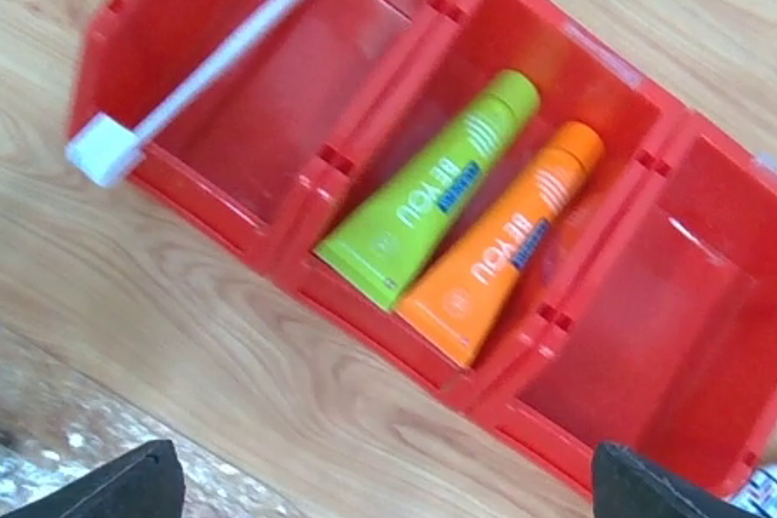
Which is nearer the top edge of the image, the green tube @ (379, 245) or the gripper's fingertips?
the green tube @ (379, 245)
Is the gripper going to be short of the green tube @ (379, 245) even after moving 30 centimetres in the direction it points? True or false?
false
